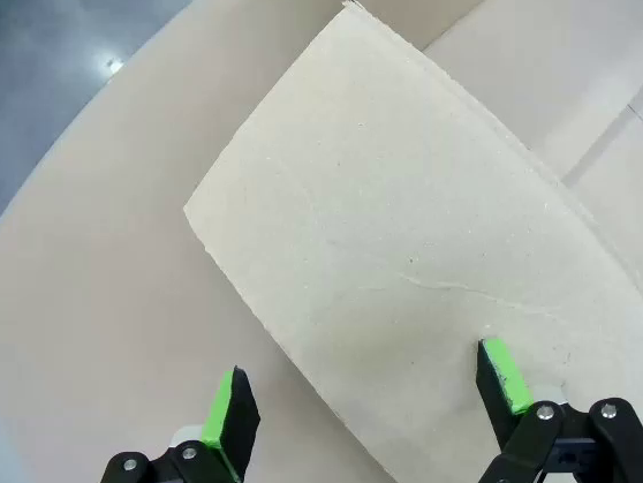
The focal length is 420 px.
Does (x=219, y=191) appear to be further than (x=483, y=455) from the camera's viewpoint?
Yes

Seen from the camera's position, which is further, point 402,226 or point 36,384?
point 36,384

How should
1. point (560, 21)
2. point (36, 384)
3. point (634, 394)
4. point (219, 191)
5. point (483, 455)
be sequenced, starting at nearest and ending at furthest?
point (634, 394) → point (483, 455) → point (219, 191) → point (560, 21) → point (36, 384)

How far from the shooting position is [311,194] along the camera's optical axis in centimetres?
15.9

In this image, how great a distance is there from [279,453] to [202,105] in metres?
0.25

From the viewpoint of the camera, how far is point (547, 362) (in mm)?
126

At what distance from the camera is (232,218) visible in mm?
175

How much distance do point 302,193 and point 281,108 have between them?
0.04 meters

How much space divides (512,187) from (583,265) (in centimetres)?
3.7

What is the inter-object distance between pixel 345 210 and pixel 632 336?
0.12 metres

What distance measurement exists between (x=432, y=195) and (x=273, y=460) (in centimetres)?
20.3

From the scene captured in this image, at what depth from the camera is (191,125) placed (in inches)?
11.28

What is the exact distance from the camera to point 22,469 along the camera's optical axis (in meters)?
0.30

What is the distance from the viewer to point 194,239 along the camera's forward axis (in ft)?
0.91

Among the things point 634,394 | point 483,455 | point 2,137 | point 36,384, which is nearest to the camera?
point 634,394

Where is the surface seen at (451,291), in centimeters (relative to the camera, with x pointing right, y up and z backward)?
(4.5, -1.7, -13.9)

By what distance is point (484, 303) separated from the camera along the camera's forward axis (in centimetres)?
13.5

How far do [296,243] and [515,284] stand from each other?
83 millimetres

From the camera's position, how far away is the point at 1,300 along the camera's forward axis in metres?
0.32

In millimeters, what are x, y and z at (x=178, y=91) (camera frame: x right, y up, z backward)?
(-110, 114, -293)

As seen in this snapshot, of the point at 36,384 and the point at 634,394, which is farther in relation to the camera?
the point at 36,384

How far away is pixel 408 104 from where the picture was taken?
0.14m

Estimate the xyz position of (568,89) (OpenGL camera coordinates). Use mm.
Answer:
(162, 99, -228)
